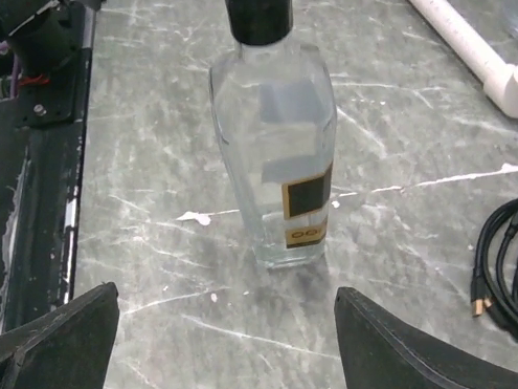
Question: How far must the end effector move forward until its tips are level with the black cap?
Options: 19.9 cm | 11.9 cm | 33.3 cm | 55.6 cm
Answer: 11.9 cm

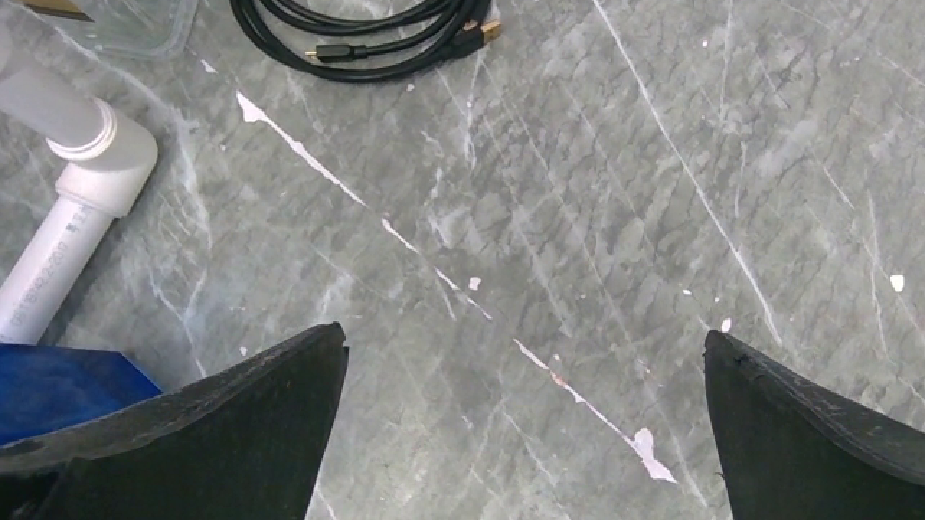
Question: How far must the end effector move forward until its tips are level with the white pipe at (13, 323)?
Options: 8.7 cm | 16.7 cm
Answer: 8.7 cm

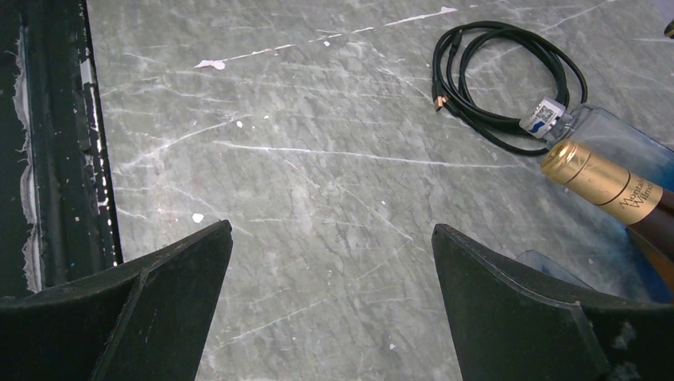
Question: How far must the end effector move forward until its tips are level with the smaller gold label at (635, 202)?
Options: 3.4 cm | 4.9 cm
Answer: 4.9 cm

